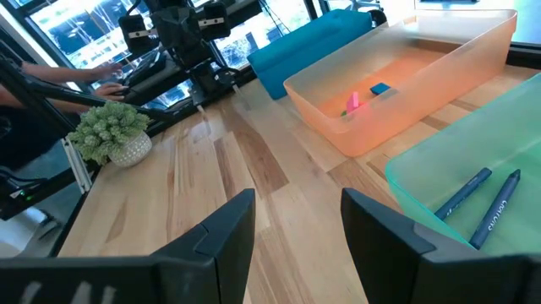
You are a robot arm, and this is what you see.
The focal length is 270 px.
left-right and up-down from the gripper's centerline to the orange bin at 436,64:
right 16.8 cm and up 4.1 cm
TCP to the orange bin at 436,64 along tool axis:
22.2 cm
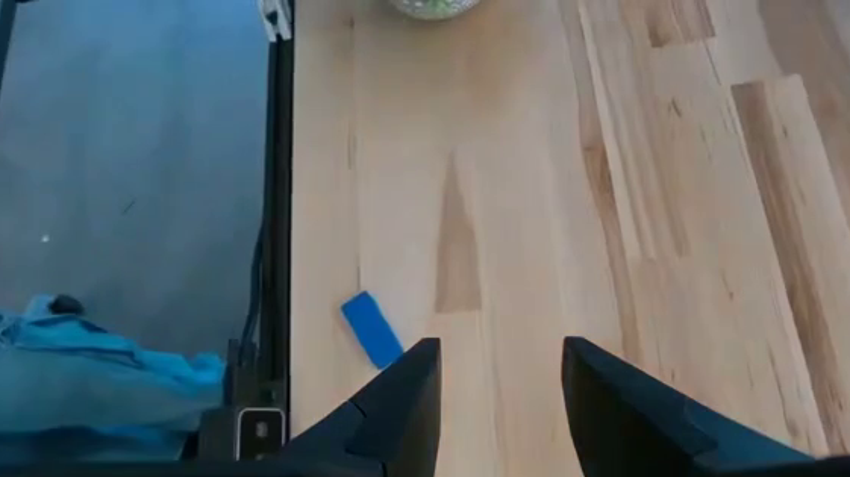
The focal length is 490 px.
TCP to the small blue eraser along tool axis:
18.9 cm
